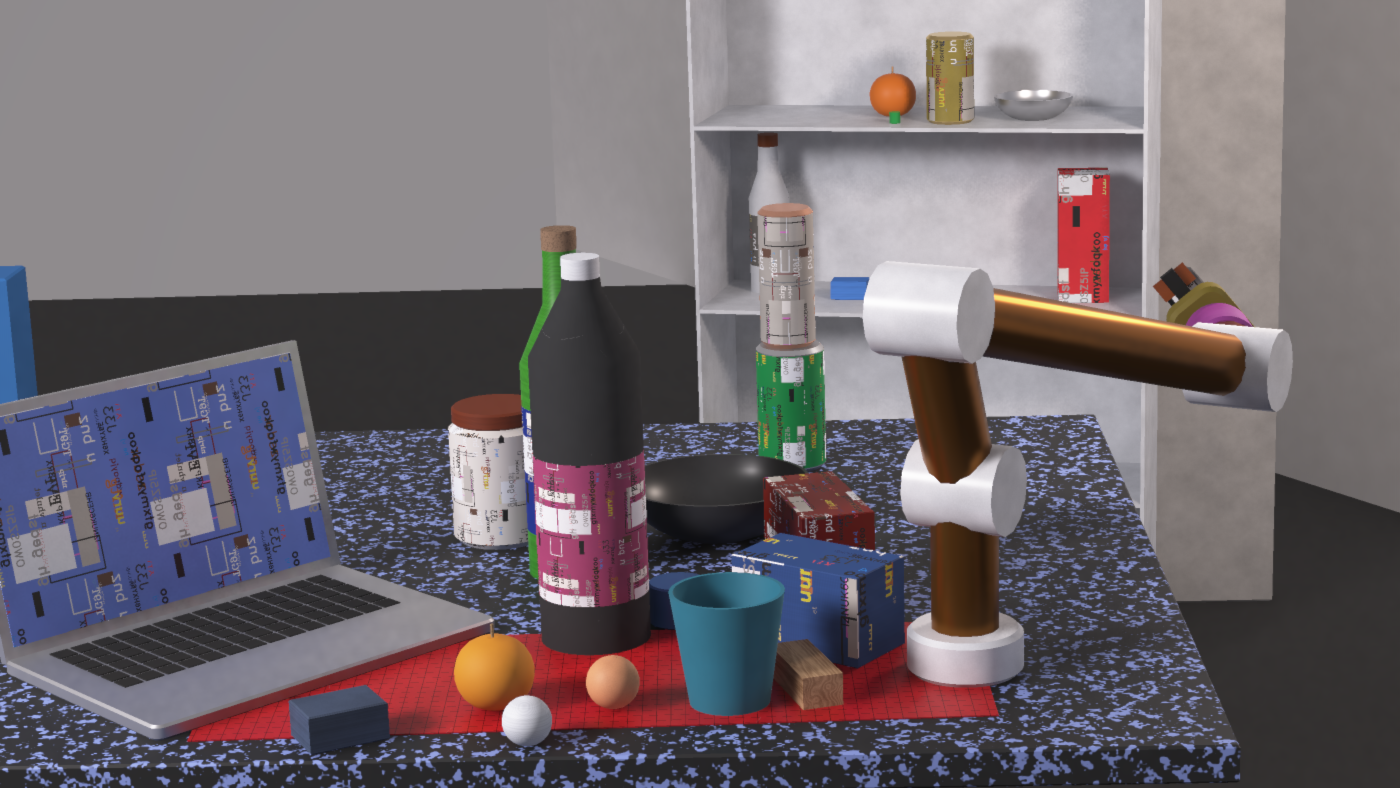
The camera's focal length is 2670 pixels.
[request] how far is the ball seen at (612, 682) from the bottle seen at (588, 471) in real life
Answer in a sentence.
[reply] I'd say 0.6 ft.
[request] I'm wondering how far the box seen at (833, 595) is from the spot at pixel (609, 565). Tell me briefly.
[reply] roughly 0.6 ft
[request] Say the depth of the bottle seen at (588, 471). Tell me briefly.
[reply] Somewhere near 6.8 ft.
